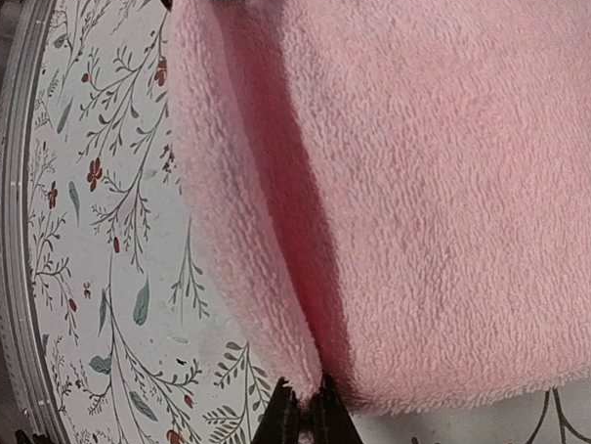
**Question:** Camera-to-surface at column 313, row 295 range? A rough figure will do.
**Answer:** 9 centimeters

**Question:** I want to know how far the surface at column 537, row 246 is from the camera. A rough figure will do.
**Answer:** 7 centimeters

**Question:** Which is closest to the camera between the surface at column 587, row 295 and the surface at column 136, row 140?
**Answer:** the surface at column 587, row 295

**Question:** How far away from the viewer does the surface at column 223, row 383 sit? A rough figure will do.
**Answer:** 13 centimeters

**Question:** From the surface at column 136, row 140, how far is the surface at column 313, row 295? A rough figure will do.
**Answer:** 12 centimeters

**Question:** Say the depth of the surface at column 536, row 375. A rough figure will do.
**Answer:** 7 centimeters

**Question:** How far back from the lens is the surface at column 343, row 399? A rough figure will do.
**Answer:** 9 centimeters

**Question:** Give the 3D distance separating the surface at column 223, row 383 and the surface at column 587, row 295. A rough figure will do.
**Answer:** 14 centimeters

